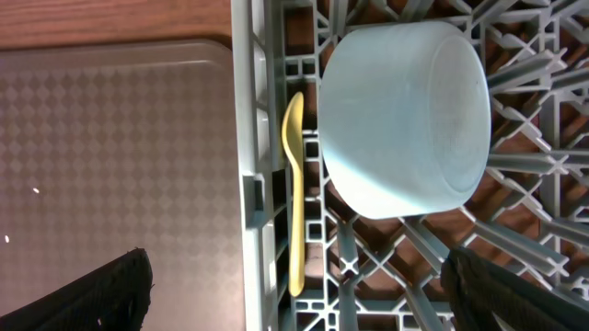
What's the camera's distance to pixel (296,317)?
0.250 meters
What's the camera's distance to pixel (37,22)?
0.288 meters
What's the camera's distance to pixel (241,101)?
0.162 meters
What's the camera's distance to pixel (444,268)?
0.091 meters
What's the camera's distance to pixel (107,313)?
0.077 meters
